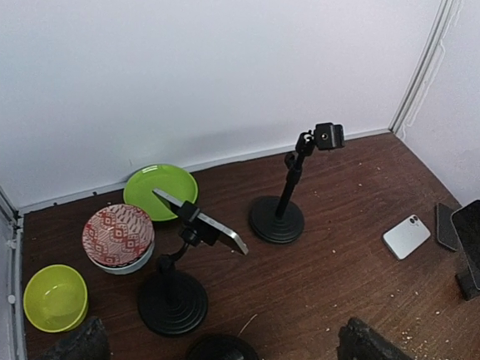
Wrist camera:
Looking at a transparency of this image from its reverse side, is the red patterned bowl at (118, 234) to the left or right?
right
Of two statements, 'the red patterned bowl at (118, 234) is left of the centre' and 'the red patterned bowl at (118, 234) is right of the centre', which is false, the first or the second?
the second
